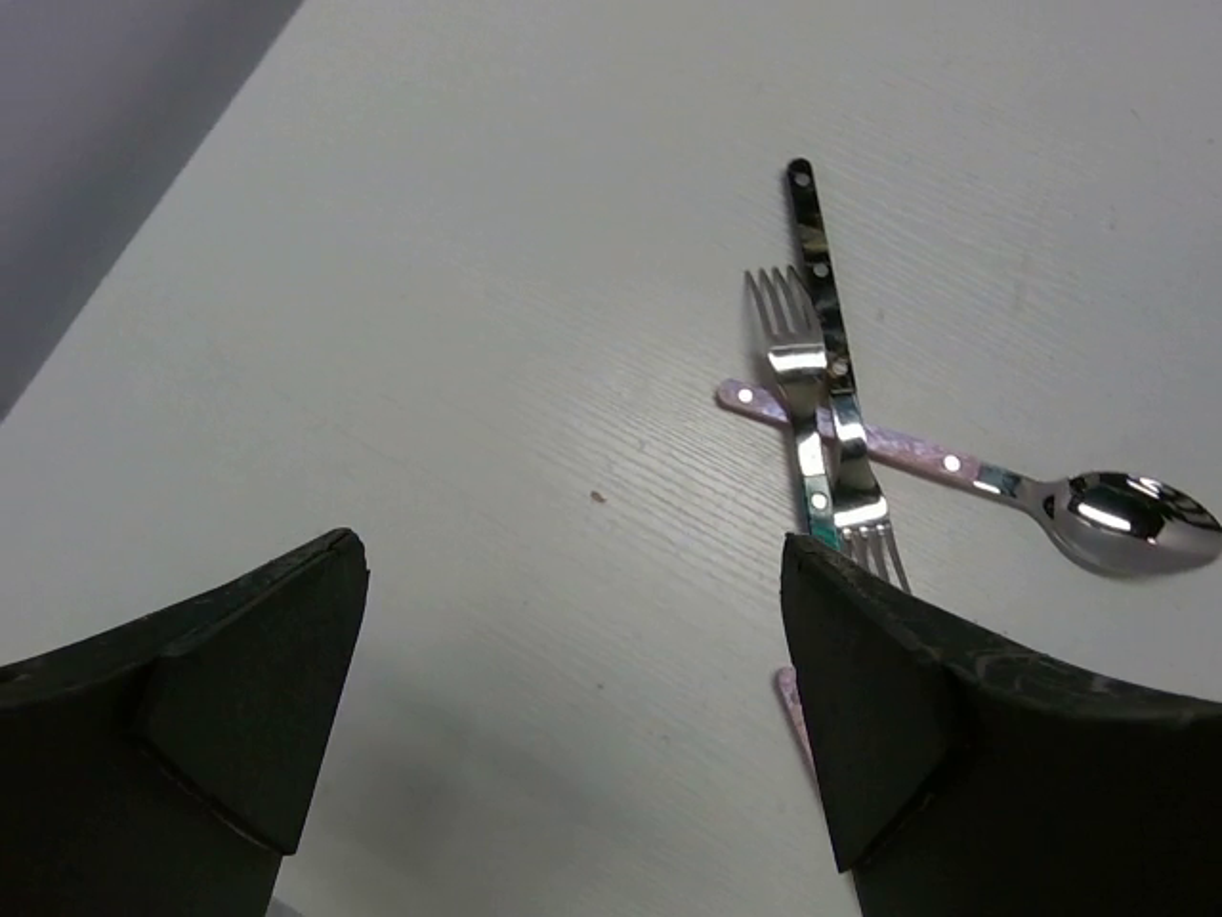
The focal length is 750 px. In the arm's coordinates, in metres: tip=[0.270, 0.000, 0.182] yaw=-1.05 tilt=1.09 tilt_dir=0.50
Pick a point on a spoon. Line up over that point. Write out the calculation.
Spoon: pixel (1117, 524)
Where the gripper would land: (572, 589)
Error right in the image: about 0.222 m
Error up in the image: about 0.025 m
Image right, in the arm's axes = (cos(yaw), sin(yaw)) = (cos(-1.05), sin(-1.05)) = (0.498, -0.867)
Image up, in the arm's axes = (-sin(yaw), cos(yaw)) = (0.867, 0.498)
Move = error right * image right + error up * image up = 0.222 * (0.498, -0.867) + 0.025 * (0.867, 0.498) = (0.132, -0.180) m
New position = tip + move = (0.270, 0.000) + (0.132, -0.180) = (0.402, -0.180) m
Length of the move = sqrt(0.132^2 + (-0.180)^2) = 0.223 m
Lined up already (within 0.02 m)? 0.223 >= 0.02, so no
